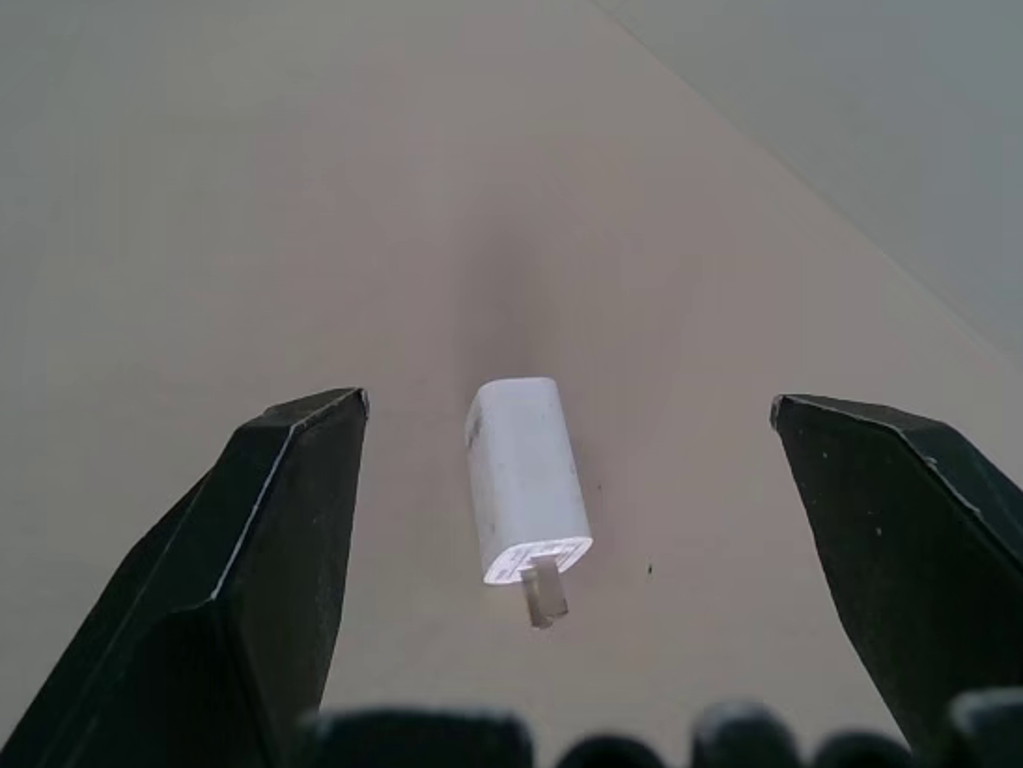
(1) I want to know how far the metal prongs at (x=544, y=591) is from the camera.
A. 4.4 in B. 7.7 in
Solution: B
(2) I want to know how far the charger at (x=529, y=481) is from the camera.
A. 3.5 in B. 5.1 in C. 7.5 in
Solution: C
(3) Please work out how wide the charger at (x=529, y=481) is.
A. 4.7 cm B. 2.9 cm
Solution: B
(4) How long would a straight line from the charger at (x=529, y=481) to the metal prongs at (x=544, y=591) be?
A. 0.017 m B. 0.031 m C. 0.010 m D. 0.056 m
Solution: B
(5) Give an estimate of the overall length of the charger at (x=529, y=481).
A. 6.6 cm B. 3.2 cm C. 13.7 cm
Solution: A
